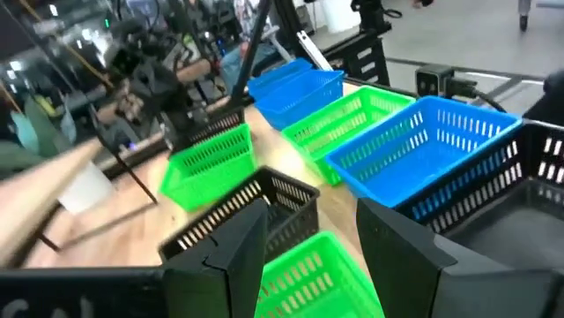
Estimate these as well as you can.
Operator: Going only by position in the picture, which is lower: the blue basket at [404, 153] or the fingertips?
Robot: the fingertips
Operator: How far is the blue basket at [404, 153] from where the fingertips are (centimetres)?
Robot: around 28.1 cm
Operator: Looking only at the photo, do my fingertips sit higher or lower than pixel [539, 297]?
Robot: higher
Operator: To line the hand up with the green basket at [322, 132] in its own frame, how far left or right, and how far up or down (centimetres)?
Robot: right by 4.6 cm, down by 5.1 cm
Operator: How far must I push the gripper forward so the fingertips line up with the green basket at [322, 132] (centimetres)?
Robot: around 33.1 cm
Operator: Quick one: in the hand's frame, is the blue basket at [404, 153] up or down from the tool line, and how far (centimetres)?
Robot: down by 5.5 cm
